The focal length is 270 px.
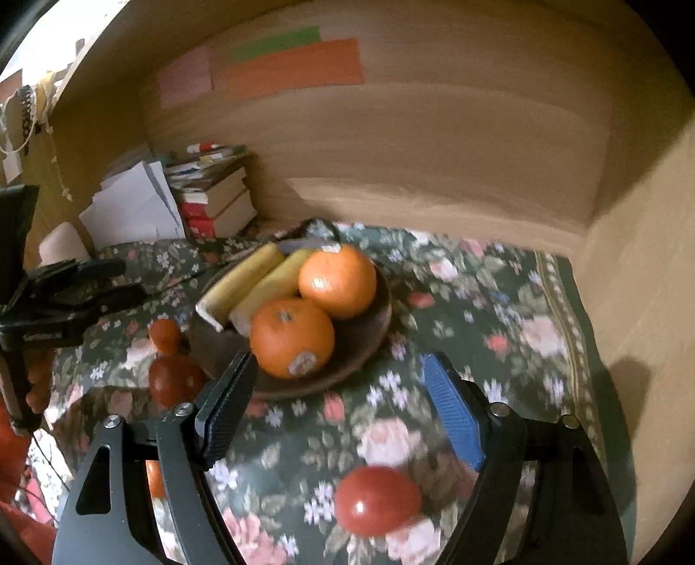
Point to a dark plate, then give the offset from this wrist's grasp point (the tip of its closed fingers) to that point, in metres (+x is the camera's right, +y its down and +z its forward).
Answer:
(369, 339), offset (0.023, 0.004, 0.080)

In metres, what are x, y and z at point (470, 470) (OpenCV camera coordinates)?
(0.087, 0.121, 0.133)

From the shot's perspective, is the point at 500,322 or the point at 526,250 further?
the point at 526,250

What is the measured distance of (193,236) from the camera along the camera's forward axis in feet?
1.238

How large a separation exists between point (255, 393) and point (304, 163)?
0.308 metres

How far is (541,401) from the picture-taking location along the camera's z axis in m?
0.159

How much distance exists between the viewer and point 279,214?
427 millimetres

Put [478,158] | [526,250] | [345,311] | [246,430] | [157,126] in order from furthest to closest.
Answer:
1. [157,126]
2. [526,250]
3. [478,158]
4. [345,311]
5. [246,430]

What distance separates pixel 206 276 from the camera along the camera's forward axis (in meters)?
0.314

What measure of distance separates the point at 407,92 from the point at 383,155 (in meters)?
0.090

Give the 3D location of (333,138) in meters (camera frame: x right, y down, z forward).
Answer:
(-0.008, -0.196, 0.313)

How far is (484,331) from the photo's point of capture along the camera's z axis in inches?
8.52

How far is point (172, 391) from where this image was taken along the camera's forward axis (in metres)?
0.163

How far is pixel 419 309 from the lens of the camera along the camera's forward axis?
0.804ft

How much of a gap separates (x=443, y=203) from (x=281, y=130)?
24.4 cm

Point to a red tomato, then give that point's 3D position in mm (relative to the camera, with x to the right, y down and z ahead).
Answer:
(377, 500), at (18, 103, 99)

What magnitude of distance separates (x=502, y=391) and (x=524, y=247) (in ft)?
0.736

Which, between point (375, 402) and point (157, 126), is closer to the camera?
point (375, 402)

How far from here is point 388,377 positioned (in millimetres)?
200
